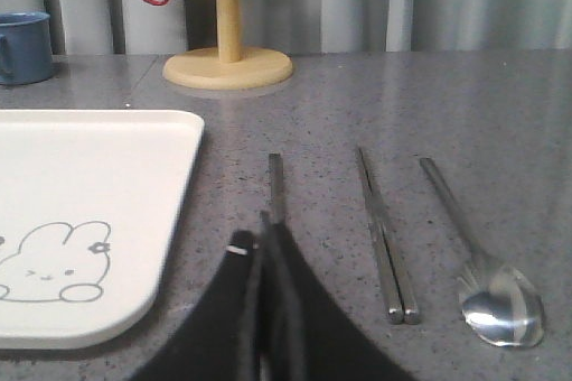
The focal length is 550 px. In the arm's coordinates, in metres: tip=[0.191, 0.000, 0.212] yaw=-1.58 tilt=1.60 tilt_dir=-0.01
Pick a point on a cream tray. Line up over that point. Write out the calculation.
Cream tray: at (45, 201)
Spot straight below the gripper: below the picture
Gap right in the picture ≈ -0.141 m
Gap up in the picture ≈ 0.218 m
Picture right, in the arm's axes = (cos(yaw), sin(yaw)) = (cos(-1.58), sin(-1.58)) = (-0.009, -1.000)
Picture up, in the arm's axes = (-sin(yaw), cos(yaw)) = (1.000, -0.009)
Move = gap right × picture right + gap up × picture up = -0.141 × (-0.009, -1.000) + 0.218 × (1.000, -0.009) = (0.219, 0.139) m
Goal = tip + move = (0.191, 0.000) + (0.219, 0.139) = (0.410, 0.139) m
Distance to move = √(0.219² + 0.139²) = 0.259 m
Lined up before moving (within 0.02 m)? 0.259 ≥ 0.02, so no
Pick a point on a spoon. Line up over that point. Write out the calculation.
Spoon: at (480, 260)
Spot straight below the gripper: below the picture
Gap right in the picture ≈ 0.112 m
Gap up in the picture ≈ 0.152 m
Picture right, in the arm's axes = (cos(yaw), sin(yaw)) = (cos(-1.58), sin(-1.58)) = (-0.009, -1.000)
Picture up, in the arm's axes = (-sin(yaw), cos(yaw)) = (1.000, -0.009)
Move = gap right × picture right + gap up × picture up = 0.112 × (-0.009, -1.000) + 0.152 × (1.000, -0.009) = (0.151, -0.113) m
Goal = tip + move = (0.191, 0.000) + (0.151, -0.113) = (0.342, -0.113) m
Distance to move = √(0.151² + (-0.113)²) = 0.189 m
Lined up before moving (within 0.02 m)? 0.189 ≥ 0.02, so no
